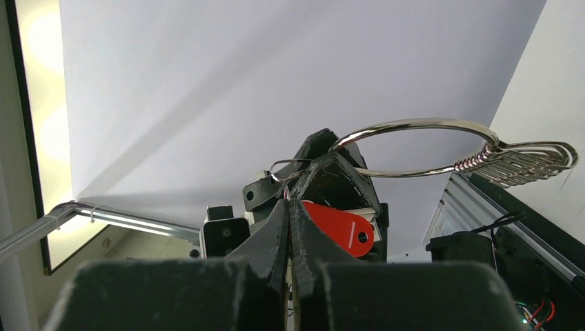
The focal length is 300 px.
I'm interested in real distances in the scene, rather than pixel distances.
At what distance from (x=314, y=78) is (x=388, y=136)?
0.676 ft

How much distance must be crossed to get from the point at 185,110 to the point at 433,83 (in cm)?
54.1

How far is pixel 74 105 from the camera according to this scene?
0.688 metres

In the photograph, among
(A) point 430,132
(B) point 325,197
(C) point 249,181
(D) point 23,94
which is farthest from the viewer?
(D) point 23,94

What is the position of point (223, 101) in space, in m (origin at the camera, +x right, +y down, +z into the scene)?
(-0.154, -0.147, 0.660)

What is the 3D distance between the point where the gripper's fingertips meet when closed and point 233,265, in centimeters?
11.6

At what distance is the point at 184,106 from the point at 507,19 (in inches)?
26.53

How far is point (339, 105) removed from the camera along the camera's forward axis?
2.120 ft

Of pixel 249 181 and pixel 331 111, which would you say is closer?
pixel 331 111

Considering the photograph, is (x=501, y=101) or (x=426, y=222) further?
(x=426, y=222)

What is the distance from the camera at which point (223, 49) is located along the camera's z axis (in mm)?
617

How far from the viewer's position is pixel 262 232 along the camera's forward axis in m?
0.098

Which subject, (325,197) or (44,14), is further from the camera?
(44,14)

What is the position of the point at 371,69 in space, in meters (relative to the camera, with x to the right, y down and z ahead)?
(0.162, -0.202, 0.612)

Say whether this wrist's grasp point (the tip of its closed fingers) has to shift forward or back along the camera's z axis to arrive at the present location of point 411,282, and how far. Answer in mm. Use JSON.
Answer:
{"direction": "back", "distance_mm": 118}

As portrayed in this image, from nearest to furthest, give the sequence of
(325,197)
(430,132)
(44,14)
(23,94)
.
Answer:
(325,197) < (430,132) < (44,14) < (23,94)

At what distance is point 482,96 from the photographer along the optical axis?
61.1cm

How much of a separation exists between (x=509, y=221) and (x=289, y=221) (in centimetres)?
44.6

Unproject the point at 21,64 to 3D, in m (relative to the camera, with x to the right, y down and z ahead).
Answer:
(-1.583, -0.603, 1.718)

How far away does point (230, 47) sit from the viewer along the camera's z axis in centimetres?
61.4

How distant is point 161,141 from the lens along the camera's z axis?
2.324 feet

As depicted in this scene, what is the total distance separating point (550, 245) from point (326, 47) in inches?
19.39

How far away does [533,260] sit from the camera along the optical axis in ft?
1.346

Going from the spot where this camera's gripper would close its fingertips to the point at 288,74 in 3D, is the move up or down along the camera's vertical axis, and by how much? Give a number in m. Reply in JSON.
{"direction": "up", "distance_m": 0.215}

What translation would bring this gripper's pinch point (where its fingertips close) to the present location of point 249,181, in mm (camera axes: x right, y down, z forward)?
(-106, 14, 582)

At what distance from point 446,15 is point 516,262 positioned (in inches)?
17.66

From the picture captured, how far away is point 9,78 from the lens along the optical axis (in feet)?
5.558
